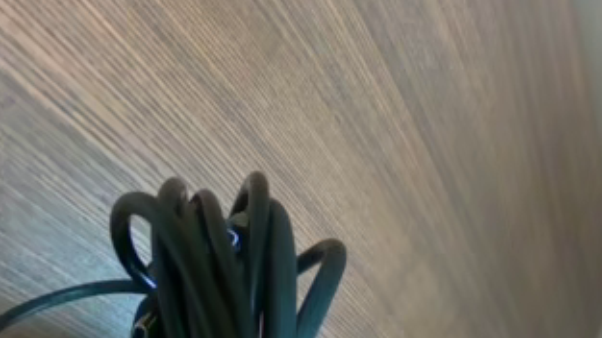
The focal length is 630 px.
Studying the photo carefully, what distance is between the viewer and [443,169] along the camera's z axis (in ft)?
1.496

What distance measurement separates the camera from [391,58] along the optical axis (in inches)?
14.98

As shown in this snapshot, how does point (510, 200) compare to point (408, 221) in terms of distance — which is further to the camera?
point (510, 200)

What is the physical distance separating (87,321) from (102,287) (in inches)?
0.61

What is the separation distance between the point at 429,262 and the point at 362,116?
0.152 meters

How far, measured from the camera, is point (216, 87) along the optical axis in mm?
280

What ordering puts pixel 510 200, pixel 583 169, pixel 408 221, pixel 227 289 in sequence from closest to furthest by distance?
pixel 227 289 → pixel 408 221 → pixel 510 200 → pixel 583 169

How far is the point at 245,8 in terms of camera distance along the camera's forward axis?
0.287 meters

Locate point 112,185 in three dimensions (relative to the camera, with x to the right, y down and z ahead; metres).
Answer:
(-0.075, 0.007, 0.245)

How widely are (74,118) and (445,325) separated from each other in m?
0.373

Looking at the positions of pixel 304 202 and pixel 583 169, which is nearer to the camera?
pixel 304 202

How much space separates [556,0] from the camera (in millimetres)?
555

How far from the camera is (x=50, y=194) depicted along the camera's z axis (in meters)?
0.226

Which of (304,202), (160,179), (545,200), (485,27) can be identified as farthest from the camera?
(545,200)

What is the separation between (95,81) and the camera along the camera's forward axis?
23.3 cm

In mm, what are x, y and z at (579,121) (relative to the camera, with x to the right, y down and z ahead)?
(279, -45, 658)

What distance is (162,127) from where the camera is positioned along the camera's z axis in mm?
261

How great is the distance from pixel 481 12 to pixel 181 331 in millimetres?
414

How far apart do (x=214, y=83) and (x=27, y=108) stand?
0.088 metres

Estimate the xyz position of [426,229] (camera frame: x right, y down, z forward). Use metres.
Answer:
(0.088, 0.044, 0.451)

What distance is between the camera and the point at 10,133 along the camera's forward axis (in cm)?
21.0

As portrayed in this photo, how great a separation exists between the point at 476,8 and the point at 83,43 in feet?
0.998

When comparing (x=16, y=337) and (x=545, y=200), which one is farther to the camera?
(x=545, y=200)
